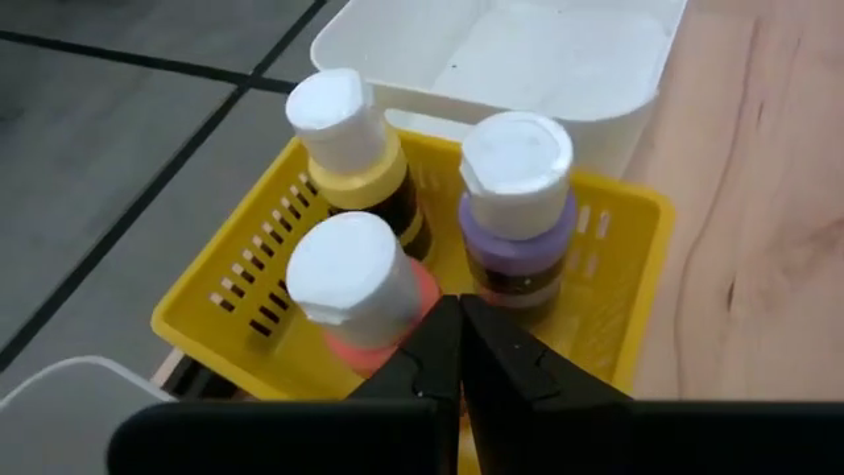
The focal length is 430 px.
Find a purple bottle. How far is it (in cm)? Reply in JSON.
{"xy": [517, 217], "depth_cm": 10.4}
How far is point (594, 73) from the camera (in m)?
0.252
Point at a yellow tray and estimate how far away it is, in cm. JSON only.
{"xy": [227, 316], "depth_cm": 17.4}
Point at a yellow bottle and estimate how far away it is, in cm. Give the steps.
Pixel: (359, 170)
Edges: (317, 186), (402, 153)
Size in pixels = sqrt((402 - 317)^2 + (186 - 153)^2) = 91 px
Real size ≈ 3.1 cm
Depth = focal length * real size / size in pixels = 430 * 3.1 / 91 = 14.6 cm
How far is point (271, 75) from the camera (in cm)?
183.9
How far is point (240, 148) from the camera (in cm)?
162.2
